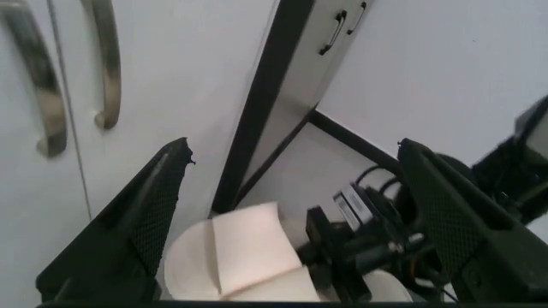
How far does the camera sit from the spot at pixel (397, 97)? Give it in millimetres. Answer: About 1048 millimetres
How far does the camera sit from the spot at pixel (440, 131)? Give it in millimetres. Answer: About 1067 millimetres
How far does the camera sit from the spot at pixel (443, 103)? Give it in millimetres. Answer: About 1008 millimetres
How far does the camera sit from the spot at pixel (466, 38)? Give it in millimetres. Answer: About 884 millimetres
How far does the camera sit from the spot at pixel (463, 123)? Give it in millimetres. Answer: About 1014 millimetres
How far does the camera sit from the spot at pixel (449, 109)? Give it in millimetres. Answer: About 1010 millimetres
